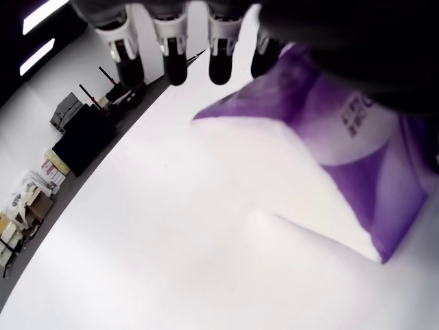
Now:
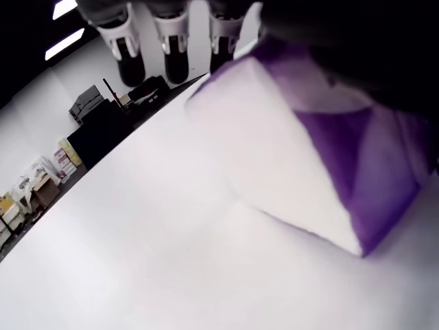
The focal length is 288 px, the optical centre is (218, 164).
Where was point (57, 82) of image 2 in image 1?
[35, 95]
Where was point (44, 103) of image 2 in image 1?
[25, 118]
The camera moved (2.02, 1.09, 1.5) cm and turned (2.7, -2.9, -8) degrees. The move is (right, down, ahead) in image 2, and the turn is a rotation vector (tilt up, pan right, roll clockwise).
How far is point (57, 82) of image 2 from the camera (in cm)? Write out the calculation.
In image 1: (35, 95)
Lens distortion: too large to triangulate
Depth by eye ≈ 419.5 cm
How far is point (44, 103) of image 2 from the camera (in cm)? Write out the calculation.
In image 1: (25, 118)
Lens distortion: too large to triangulate
Depth by eye ≈ 409.5 cm
